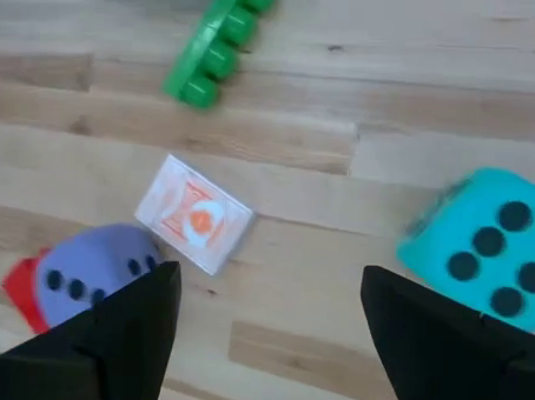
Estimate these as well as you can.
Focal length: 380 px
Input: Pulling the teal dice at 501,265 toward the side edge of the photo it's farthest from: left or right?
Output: left
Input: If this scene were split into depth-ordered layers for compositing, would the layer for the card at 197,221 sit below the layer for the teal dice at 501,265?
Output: yes
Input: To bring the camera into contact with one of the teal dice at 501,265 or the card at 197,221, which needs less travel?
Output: the teal dice
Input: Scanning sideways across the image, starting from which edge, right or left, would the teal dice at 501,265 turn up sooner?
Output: right
